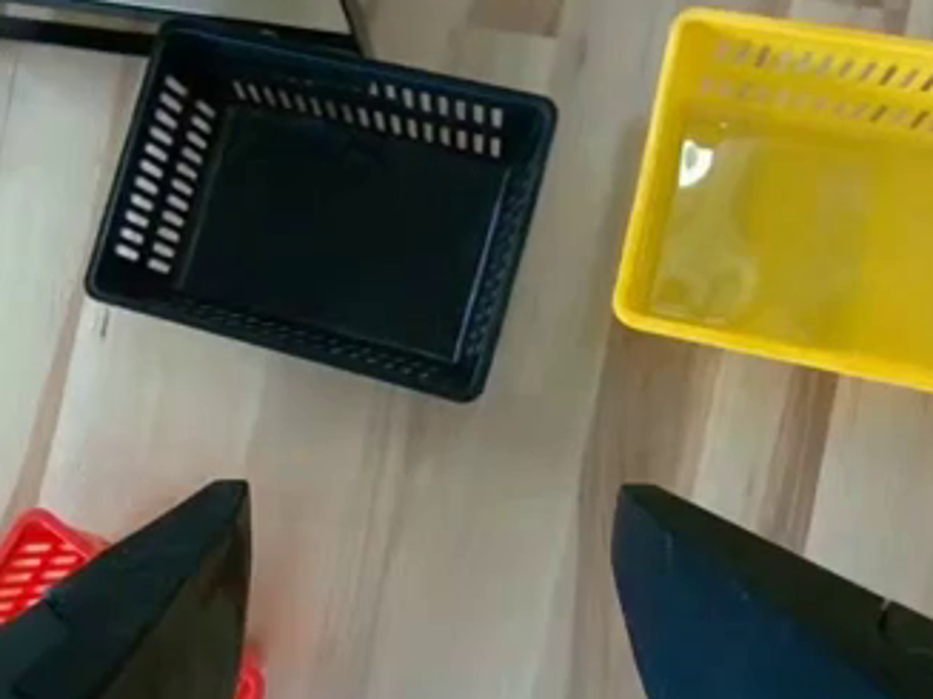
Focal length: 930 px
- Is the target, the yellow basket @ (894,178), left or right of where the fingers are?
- Easy: right.
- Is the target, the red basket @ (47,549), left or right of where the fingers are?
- Easy: left.
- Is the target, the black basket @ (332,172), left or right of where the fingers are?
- Easy: left.
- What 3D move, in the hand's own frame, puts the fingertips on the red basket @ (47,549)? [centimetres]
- You'd move 13.8 cm left, 13.7 cm down and 22.3 cm forward.
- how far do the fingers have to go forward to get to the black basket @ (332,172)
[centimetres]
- 29.9 cm or so.
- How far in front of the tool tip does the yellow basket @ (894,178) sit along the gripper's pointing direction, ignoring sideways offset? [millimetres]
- Still 263 mm.
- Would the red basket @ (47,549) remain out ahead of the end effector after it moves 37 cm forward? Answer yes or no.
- No.
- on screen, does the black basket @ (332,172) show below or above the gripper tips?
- The black basket @ (332,172) appears above the gripper tips in the photo.
